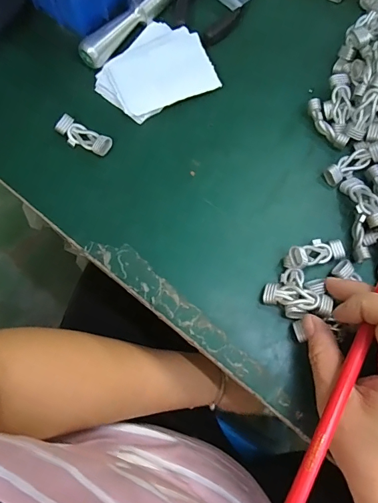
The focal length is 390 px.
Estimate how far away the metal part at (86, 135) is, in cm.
30.3
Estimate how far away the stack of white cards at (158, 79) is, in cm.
31.8
